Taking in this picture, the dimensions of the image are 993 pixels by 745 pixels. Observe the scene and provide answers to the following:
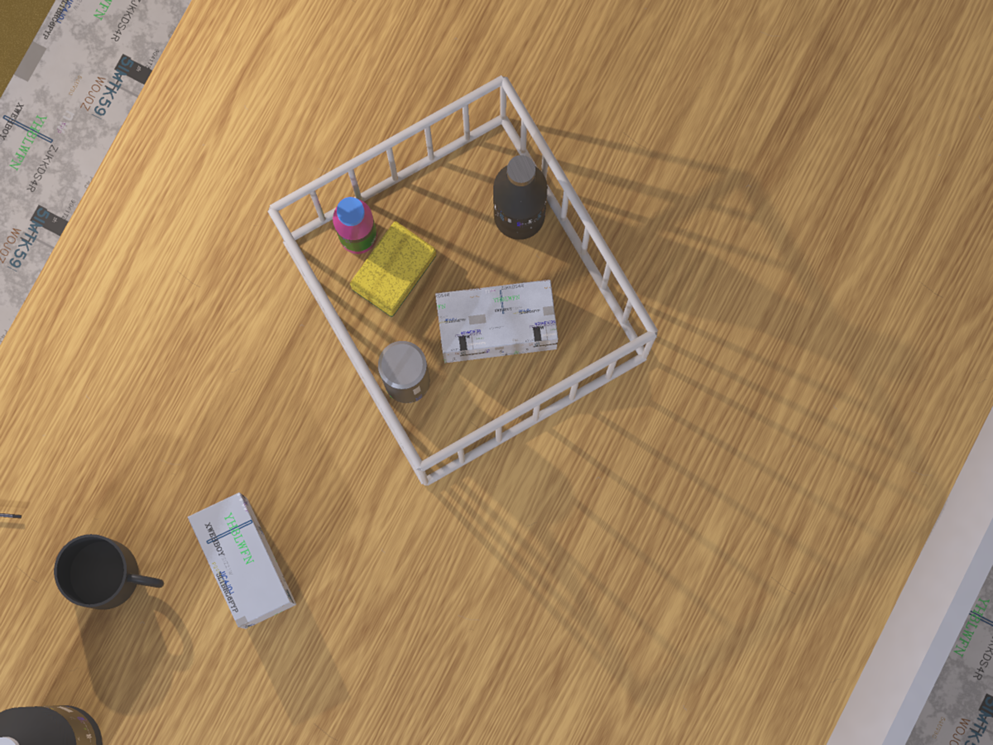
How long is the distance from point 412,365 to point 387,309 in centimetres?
13.0

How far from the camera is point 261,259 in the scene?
8.505 feet

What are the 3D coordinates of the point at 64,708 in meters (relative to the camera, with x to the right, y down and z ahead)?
(-0.470, 0.366, 2.433)

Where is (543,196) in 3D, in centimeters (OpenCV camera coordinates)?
(5.1, -19.3, 245.3)

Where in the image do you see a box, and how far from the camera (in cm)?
(496,321), 250.2 cm

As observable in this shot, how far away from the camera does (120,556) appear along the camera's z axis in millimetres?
2541

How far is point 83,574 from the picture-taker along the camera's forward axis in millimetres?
2538

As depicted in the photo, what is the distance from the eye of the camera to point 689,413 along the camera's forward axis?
8.419ft

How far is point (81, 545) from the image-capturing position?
252.0 cm

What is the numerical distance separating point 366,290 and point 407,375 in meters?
0.157

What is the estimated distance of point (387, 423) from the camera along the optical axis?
8.385 ft

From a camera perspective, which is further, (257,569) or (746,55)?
(746,55)

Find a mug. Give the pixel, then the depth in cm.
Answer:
(98, 572), 253.8 cm

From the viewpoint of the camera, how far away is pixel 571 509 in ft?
8.370

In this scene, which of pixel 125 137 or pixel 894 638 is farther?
pixel 125 137

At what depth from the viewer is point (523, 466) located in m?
2.558

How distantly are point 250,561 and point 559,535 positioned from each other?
0.354 m

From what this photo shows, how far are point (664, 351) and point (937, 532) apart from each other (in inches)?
14.56
